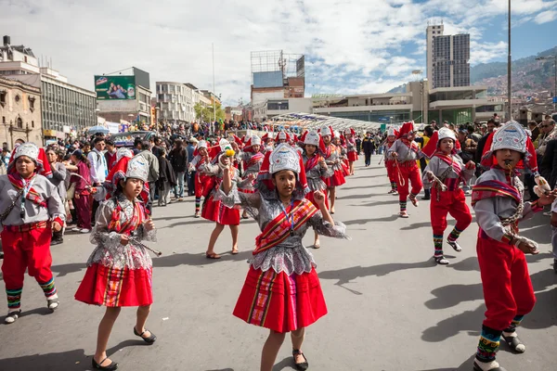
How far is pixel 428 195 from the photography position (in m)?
12.2

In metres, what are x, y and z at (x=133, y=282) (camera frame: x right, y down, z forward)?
(-1.29, 0.86, 3.68)

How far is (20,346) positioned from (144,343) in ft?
4.02

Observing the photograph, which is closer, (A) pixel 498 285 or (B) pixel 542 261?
(A) pixel 498 285

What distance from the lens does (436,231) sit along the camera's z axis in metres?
6.23

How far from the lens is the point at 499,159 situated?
12.0 ft

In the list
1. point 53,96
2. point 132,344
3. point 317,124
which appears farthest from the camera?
point 53,96

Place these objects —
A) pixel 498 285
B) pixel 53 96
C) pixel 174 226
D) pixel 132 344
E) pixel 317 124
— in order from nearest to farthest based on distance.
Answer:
pixel 498 285, pixel 132 344, pixel 174 226, pixel 317 124, pixel 53 96

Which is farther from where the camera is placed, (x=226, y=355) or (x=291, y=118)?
(x=291, y=118)

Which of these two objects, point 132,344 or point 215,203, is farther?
point 215,203

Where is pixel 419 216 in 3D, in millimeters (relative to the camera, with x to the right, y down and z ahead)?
(3320, 734, 9758)

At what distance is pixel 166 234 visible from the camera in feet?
28.8

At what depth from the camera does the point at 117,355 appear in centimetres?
383

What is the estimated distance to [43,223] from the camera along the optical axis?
481 cm

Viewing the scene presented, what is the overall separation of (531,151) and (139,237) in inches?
147

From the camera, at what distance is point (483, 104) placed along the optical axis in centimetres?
7800

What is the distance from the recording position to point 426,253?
6.77 meters

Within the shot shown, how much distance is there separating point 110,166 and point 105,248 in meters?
7.53

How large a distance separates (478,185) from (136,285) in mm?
3165

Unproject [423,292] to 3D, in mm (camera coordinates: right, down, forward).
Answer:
(1794, 1324, 5105)

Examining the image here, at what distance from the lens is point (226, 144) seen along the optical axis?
28.7 ft

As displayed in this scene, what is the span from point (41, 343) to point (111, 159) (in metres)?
7.31

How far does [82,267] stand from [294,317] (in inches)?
191
